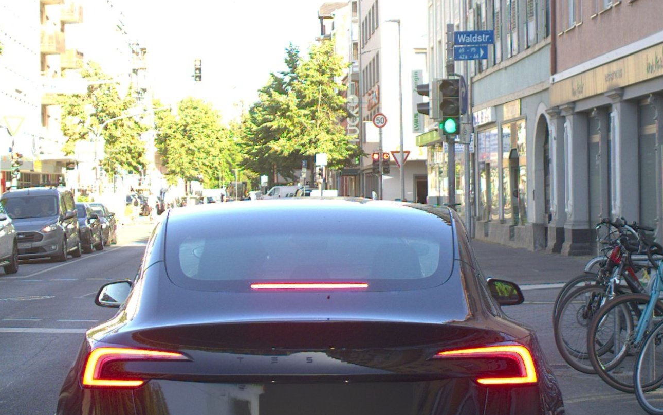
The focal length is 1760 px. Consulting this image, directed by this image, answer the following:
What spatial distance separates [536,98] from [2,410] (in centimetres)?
3379

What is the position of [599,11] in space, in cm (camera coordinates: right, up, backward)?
(550, 399, -3626)

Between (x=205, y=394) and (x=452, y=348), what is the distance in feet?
2.73

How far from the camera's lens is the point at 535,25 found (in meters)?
45.1

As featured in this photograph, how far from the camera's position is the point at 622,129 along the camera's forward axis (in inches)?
1384

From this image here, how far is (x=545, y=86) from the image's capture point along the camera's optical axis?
142ft

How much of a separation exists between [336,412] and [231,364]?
377 mm

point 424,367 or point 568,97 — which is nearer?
point 424,367

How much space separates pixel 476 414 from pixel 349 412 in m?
0.41

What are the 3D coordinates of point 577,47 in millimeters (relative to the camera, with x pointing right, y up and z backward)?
(5418, 3497, -38773)

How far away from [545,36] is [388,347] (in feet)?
123

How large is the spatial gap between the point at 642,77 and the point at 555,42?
34.5 feet

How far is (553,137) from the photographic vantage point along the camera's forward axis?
42846 millimetres

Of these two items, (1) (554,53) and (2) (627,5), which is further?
(1) (554,53)

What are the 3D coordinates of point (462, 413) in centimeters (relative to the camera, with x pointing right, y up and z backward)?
(42, -66, -564)

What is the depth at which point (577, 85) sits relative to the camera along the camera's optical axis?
38479 mm

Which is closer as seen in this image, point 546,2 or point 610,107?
point 610,107

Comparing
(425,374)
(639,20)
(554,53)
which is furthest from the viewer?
(554,53)

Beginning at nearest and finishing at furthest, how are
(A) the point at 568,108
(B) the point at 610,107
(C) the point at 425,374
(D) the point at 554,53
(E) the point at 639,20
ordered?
(C) the point at 425,374, (E) the point at 639,20, (B) the point at 610,107, (A) the point at 568,108, (D) the point at 554,53

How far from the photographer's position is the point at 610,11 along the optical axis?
115 feet

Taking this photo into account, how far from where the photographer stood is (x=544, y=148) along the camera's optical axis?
4388 cm

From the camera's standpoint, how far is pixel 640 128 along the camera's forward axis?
106 ft

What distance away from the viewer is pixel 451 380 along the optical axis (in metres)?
5.72
